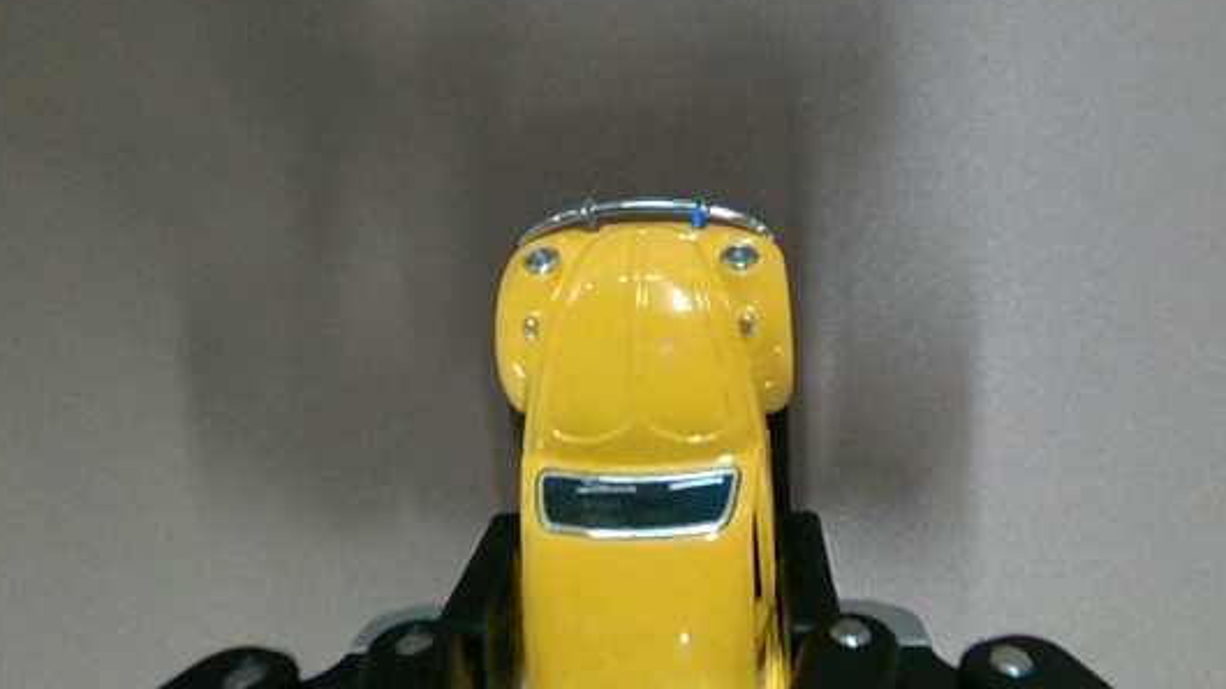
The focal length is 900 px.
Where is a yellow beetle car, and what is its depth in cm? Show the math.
Pixel: (646, 313)
Opposite edges: (521, 490), (773, 490)
Size in pixels = 773 − 521 = 252 px
Real size ≈ 3.6 cm
Depth = focal length × real size / size in pixels = 900 × 3.6 / 252 = 12.9 cm
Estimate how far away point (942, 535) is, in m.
0.16
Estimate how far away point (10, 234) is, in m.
0.15
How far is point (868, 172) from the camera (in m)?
0.15
